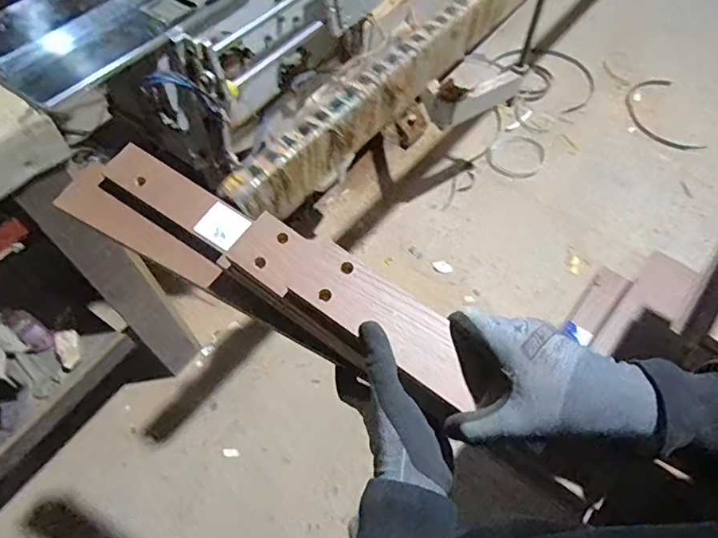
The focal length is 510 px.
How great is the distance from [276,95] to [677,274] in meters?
1.086

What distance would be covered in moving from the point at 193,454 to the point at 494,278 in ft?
3.714

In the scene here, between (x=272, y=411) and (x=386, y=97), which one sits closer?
(x=386, y=97)

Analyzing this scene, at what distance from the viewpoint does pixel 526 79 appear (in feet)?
7.537

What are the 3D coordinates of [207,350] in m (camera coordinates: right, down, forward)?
(-0.472, 0.255, 1.607)

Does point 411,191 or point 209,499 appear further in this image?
point 411,191

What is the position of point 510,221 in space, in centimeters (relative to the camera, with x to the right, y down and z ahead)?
(58.2, -18.2, 194.9)

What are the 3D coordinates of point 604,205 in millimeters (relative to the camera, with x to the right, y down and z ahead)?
(986, -254, 2033)

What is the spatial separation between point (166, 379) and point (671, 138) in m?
2.284

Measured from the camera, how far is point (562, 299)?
70.00 inches

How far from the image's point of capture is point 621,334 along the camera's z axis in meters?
1.129

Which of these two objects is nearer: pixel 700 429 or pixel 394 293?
pixel 700 429

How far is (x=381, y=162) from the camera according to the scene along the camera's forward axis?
206.0 cm

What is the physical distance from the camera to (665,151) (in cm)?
221.8

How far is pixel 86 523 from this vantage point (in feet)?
4.519

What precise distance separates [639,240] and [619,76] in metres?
1.055

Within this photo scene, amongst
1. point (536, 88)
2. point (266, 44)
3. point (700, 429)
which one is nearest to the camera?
point (700, 429)

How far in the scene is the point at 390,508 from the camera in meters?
0.375

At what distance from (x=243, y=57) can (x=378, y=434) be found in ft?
3.231

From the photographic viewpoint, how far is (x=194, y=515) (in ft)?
4.557

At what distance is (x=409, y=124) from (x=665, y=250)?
109.9 centimetres

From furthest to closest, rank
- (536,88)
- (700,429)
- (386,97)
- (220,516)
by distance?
(536,88), (220,516), (386,97), (700,429)

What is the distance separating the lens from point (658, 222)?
6.460ft
